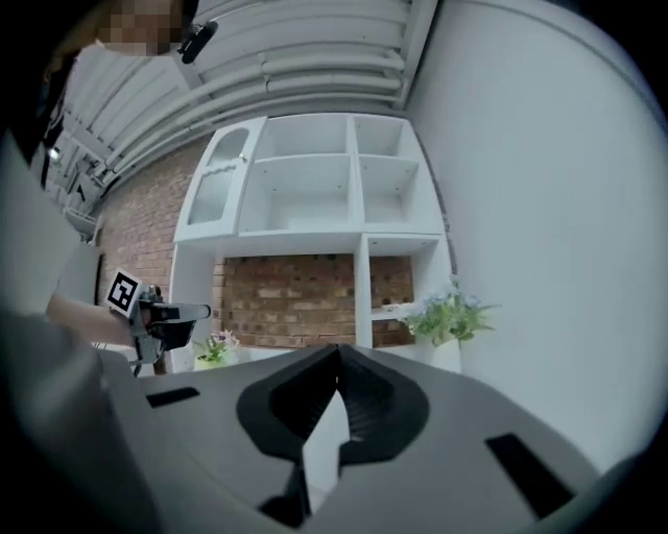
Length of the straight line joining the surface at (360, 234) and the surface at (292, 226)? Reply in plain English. Looks like 377 millimetres.
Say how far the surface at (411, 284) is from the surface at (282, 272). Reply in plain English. Just about 639 millimetres.
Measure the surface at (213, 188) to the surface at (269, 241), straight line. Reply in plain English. The distance is about 339 millimetres.
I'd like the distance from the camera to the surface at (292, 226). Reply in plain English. Looks like 713 millimetres.
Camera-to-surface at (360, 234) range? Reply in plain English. Looks like 478 millimetres.
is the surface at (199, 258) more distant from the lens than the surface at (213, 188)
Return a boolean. true
